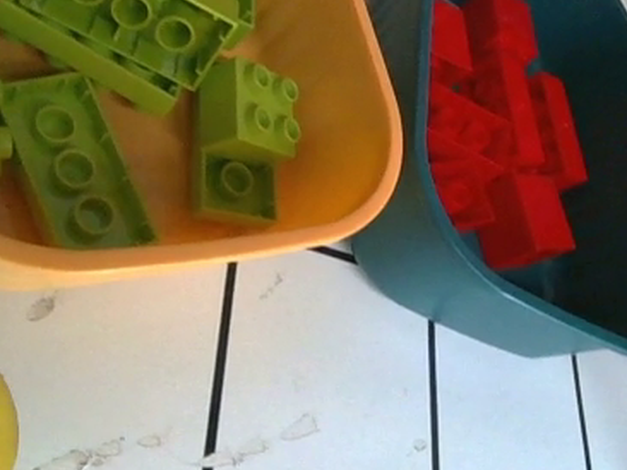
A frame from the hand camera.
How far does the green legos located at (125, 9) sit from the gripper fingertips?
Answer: 170 millimetres
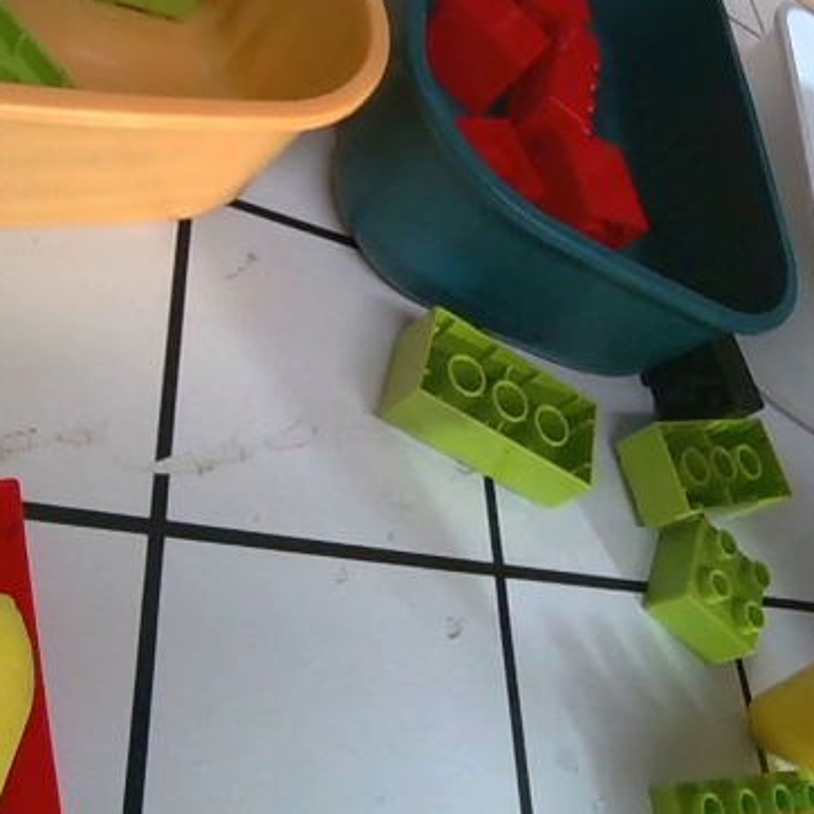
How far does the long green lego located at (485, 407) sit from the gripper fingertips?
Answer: 162 millimetres
